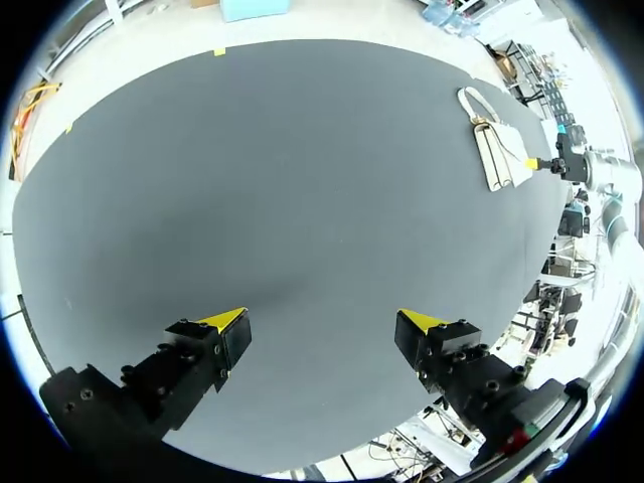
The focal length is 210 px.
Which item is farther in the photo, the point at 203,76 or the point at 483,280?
the point at 483,280

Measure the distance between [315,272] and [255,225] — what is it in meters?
0.078

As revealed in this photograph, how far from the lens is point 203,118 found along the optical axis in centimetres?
17.8

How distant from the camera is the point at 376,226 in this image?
241 mm

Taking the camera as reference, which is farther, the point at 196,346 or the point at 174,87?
the point at 174,87

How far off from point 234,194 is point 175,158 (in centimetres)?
8.2

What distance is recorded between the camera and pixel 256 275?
204 millimetres

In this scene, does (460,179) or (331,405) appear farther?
(460,179)

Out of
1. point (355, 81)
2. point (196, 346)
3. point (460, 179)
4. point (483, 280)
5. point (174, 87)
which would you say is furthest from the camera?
point (483, 280)

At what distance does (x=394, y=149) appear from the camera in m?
0.246

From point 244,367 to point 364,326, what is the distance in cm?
15.3

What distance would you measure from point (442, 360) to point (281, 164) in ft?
0.686

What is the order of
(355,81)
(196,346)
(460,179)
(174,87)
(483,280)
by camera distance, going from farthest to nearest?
(483,280), (460,179), (355,81), (174,87), (196,346)

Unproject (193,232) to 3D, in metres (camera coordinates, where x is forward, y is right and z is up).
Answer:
(0.183, -0.126, 0.006)

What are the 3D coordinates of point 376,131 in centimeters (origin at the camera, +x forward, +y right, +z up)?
(23.8, 6.9, 13.6)

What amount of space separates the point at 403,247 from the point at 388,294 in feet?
0.202

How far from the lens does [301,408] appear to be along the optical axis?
0.731 feet

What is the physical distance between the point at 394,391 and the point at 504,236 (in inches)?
15.40

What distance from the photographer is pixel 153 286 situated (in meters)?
0.170

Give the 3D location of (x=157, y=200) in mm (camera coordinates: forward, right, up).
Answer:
(169, -170, 40)

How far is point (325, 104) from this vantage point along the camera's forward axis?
0.218 m

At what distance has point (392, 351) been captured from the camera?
0.258 meters

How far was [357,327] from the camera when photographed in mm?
239
